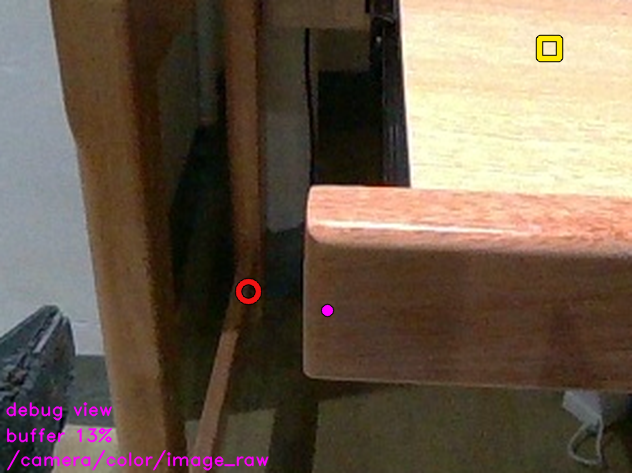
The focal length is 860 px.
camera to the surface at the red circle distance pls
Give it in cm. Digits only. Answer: 105.3
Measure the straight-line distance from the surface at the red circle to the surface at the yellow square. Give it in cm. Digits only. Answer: 77.4
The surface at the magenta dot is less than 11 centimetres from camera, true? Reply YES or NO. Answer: NO
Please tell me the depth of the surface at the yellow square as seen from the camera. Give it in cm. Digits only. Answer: 30.8
